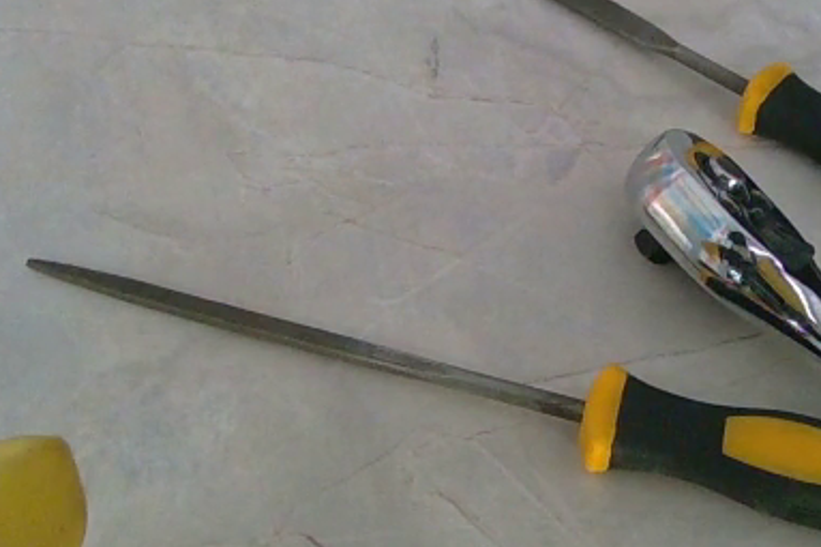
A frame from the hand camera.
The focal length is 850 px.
What about the chrome ratchet near 744,241, within 5 inches of the jaw tips? -> yes
